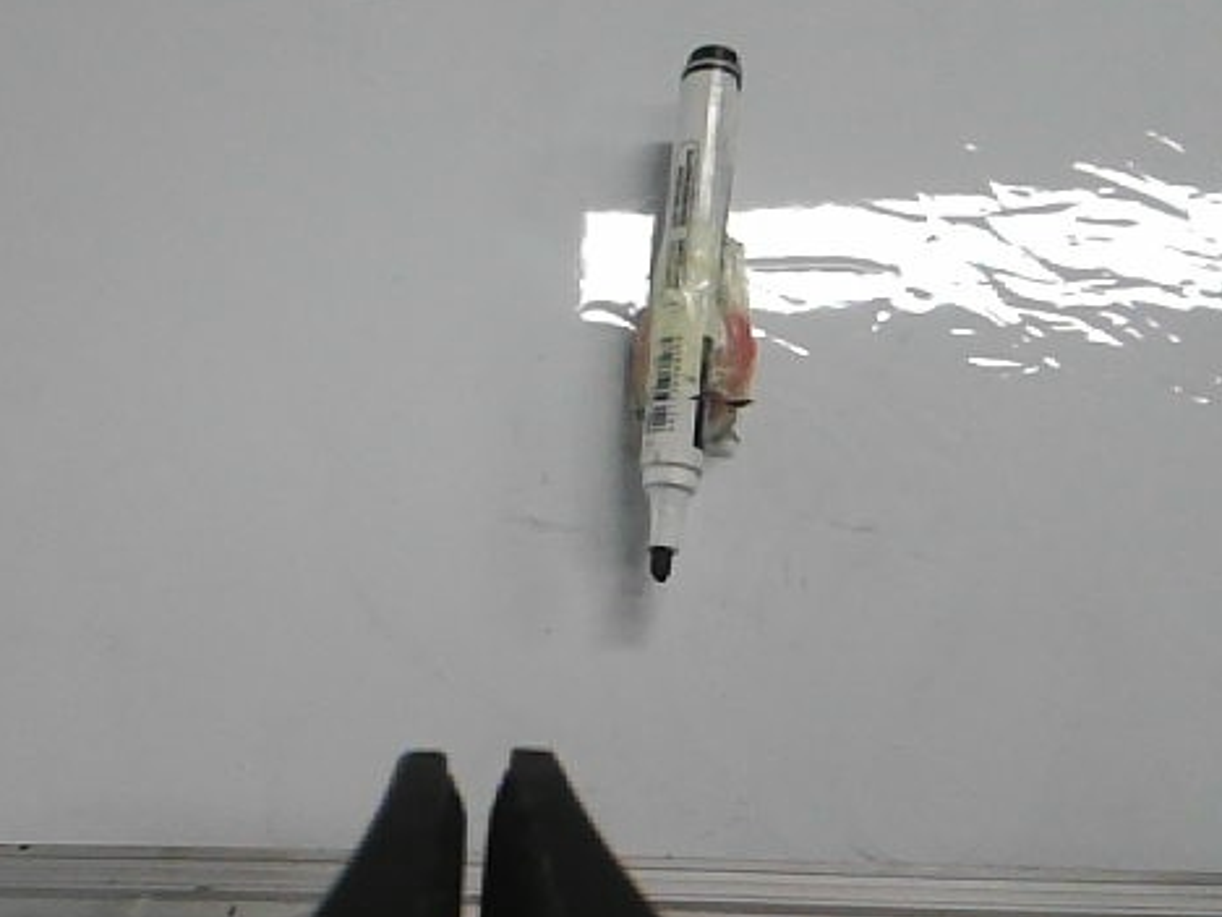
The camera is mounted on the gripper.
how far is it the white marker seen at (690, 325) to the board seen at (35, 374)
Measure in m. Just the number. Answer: 0.163
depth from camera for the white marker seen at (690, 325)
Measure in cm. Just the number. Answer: 30.0
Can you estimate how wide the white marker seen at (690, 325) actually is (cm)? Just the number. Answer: 1.6
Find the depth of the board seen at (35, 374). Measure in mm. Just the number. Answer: 325
